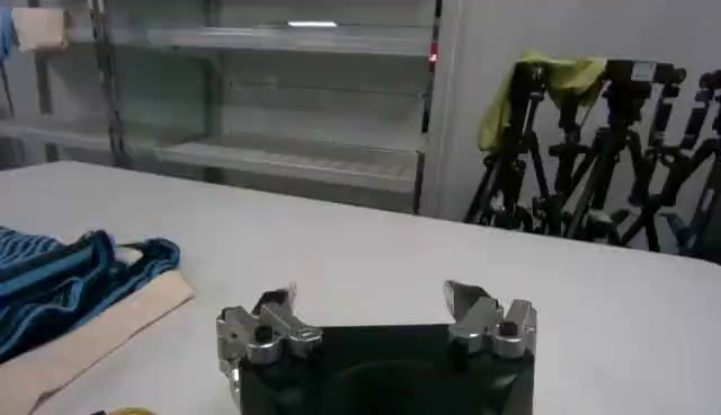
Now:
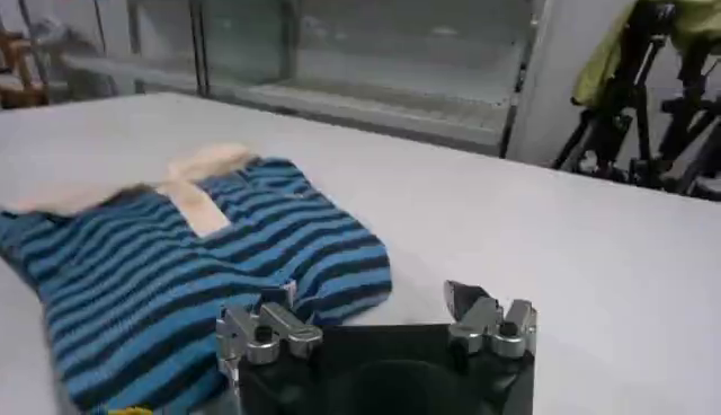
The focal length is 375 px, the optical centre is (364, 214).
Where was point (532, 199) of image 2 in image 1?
[422, 254]
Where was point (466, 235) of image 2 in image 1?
[351, 300]
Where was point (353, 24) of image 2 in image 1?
[274, 82]
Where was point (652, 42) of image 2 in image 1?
[531, 98]
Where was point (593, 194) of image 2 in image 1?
[479, 244]
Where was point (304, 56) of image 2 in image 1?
[228, 113]
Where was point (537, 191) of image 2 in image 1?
[429, 245]
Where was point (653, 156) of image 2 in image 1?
[550, 194]
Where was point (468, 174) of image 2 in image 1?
[366, 233]
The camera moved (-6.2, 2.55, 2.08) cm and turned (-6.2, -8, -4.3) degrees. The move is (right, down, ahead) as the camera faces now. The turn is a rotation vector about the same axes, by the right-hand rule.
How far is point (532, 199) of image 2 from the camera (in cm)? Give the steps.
Same point in image 1: (422, 254)
Lens distortion: small
Corrected for the turn = (422, 254) rotated by (6.2, 8, 4.3) degrees = (475, 220)
Shift in x = 475 - 532 = -57 px
Pixels from centre = 475 - 364 = 111 px
Depth = (focal length × move right - pixels from centre × move ahead) / shift = (375 × (-6.2) - 111 × 2.08) / (-57) = (-2325 - 230.88) / (-57) = -2555.88 / (-57) = 44.8 cm
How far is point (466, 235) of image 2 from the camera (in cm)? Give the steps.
Same point in image 1: (351, 300)
Lens distortion: small
Corrected for the turn = (351, 300) rotated by (6.2, 8, 4.3) degrees = (398, 259)
Shift in x = 398 - 466 = -68 px
Pixels from centre = 398 - 364 = 34 px
Depth = (focal length × move right - pixels from centre × move ahead) / shift = (375 × (-6.2) - 34 × 2.08) / (-68) = (-2325 - 70.72) / (-68) = -2395.72 / (-68) = 35.2 cm
